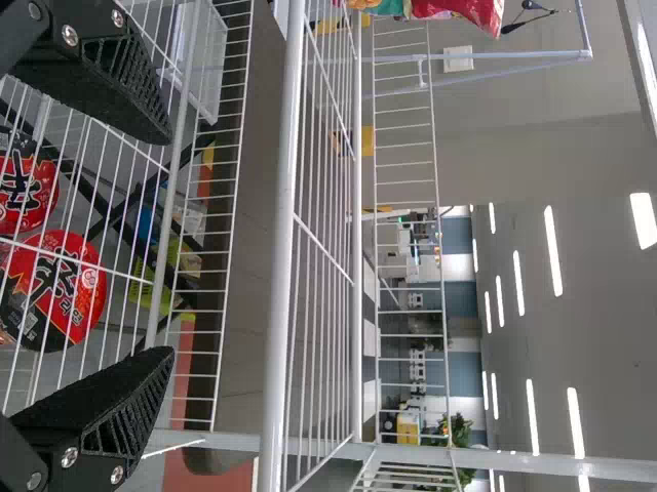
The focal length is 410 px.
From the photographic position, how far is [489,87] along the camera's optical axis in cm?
161.1

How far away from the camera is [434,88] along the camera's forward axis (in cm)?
167.3

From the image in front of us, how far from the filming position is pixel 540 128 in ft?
4.995

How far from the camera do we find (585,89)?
59.70 inches

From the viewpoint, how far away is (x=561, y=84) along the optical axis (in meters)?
1.544

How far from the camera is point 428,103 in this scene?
5.451 ft

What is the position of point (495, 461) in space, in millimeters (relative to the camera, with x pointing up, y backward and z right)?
(-213, -389, 157)

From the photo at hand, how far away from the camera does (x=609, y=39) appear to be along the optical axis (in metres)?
1.554

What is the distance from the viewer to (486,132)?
5.164ft

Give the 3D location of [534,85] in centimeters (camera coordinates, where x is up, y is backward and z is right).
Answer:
(62.0, -156.6, 78.5)

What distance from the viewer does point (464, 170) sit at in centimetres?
182.0
